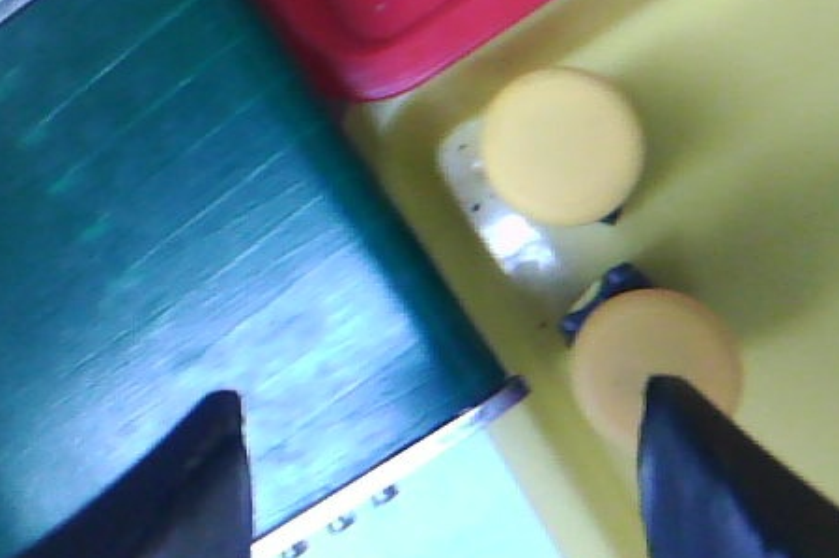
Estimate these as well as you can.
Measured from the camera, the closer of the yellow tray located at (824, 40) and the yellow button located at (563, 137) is the yellow button.
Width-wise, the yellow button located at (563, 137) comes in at 4 cm.
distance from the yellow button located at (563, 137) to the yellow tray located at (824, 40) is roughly 12 cm
